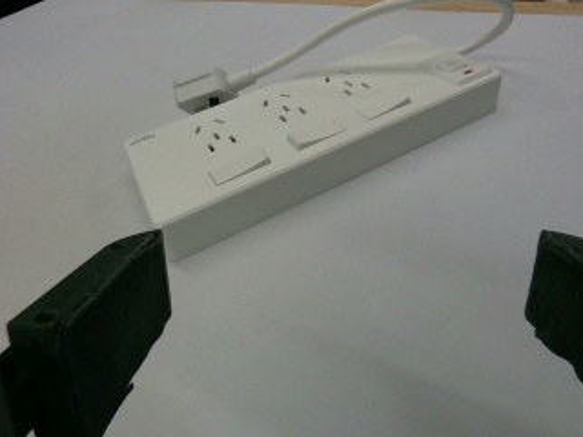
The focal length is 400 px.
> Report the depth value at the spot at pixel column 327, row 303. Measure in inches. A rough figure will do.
Close to 6in.
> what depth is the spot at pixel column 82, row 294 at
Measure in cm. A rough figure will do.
Approximately 7cm.
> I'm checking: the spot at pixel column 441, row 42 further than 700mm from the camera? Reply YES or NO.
NO
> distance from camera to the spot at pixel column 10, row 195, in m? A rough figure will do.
About 0.26m from the camera.
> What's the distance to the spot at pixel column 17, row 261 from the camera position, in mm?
212mm or so.
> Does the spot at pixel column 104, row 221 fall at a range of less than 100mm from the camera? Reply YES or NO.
NO
